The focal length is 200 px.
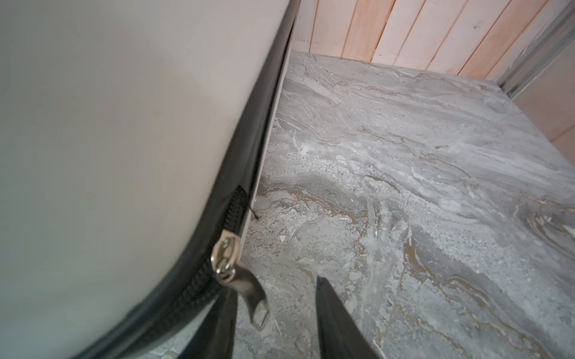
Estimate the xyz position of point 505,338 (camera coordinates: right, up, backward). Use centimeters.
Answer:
(17.9, -11.6, -15.4)

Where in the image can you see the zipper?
[194,292]

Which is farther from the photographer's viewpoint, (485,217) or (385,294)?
(485,217)

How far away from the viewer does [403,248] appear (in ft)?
0.619

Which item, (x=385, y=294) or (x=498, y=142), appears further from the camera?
(x=498, y=142)

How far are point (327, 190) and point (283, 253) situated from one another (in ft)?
0.269

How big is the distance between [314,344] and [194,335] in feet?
0.381

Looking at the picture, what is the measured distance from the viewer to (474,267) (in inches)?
7.21

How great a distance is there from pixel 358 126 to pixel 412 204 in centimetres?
12.1

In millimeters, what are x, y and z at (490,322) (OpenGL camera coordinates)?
(173, -109, -159)

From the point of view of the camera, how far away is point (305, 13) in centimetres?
40.1

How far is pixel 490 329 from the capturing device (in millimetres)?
157

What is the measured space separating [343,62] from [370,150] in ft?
0.753

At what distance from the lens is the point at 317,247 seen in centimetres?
18.3

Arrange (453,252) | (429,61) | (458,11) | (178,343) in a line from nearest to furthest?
(178,343) < (453,252) < (458,11) < (429,61)

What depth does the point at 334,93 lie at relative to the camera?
332 mm

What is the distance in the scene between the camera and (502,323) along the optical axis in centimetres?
15.9

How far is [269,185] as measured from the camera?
21.9 cm
